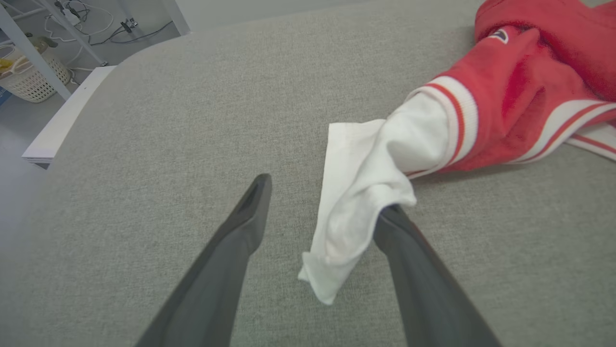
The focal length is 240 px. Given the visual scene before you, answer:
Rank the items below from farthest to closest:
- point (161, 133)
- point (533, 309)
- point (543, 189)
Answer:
point (161, 133), point (543, 189), point (533, 309)

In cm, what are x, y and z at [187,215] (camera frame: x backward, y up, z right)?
(-16.8, -3.7, -8.6)

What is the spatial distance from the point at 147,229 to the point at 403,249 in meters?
0.176

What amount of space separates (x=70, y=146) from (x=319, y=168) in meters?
0.272

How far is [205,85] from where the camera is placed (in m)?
0.244

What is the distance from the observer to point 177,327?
51mm

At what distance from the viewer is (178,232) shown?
0.163 meters

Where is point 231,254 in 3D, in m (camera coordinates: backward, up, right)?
(-0.069, -0.027, -0.022)

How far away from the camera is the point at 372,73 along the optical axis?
21.6 centimetres

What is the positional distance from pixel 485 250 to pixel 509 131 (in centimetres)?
7.0

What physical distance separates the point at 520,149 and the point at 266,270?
0.544 ft

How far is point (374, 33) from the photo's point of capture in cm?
25.4

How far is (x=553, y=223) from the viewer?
0.134 m

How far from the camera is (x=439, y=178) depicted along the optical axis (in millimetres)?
157

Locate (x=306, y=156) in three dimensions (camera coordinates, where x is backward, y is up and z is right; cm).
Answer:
(-17.8, 0.6, -0.1)

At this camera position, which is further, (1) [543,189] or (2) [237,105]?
(2) [237,105]

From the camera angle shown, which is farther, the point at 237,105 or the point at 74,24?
the point at 74,24

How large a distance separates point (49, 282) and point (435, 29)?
0.406 meters

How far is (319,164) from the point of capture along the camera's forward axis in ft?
0.569

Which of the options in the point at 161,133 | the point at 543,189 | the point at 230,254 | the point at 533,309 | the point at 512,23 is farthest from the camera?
the point at 161,133

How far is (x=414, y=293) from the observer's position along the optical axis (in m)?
0.062

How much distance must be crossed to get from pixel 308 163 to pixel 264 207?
3.48 inches

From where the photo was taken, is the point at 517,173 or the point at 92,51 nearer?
the point at 517,173
